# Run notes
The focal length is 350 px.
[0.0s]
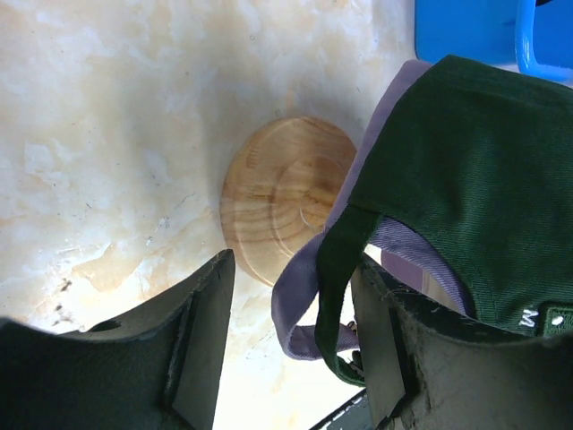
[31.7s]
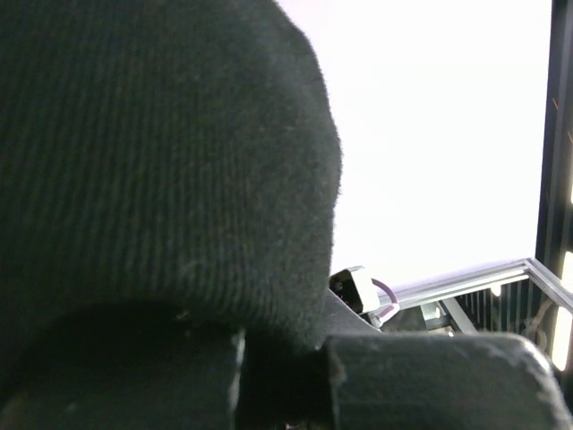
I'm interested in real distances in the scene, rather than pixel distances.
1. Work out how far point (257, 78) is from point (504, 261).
925mm
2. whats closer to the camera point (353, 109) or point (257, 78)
Point (257, 78)
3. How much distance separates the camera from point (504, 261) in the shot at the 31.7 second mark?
824mm
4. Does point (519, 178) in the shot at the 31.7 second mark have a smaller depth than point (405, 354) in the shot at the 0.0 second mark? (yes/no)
No
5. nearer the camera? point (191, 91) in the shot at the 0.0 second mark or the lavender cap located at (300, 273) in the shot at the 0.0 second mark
The lavender cap located at (300, 273) in the shot at the 0.0 second mark
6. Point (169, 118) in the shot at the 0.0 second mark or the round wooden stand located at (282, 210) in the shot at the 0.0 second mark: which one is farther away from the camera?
The round wooden stand located at (282, 210) in the shot at the 0.0 second mark
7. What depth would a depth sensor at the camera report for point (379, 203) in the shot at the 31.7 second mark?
711mm
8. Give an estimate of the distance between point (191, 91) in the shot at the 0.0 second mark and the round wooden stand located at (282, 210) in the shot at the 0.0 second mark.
111mm
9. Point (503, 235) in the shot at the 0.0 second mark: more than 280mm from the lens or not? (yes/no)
No
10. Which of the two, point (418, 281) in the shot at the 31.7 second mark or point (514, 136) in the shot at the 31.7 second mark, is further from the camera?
Point (418, 281) in the shot at the 31.7 second mark
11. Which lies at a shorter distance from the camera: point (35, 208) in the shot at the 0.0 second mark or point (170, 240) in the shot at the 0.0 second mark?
Point (35, 208) in the shot at the 0.0 second mark
